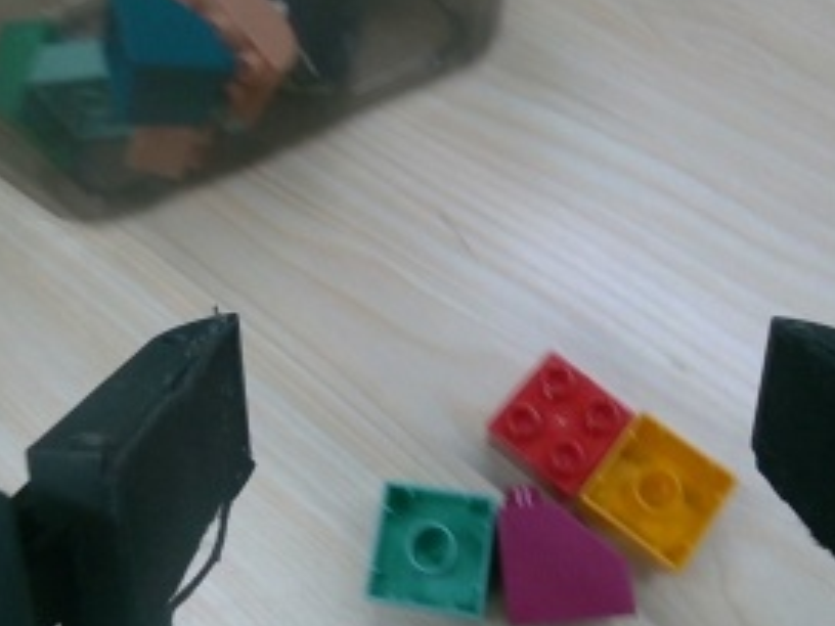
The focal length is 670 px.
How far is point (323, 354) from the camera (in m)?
0.229
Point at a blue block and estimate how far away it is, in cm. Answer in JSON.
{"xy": [167, 53], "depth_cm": 19.9}
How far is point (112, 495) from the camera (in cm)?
6.2
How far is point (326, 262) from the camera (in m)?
0.243
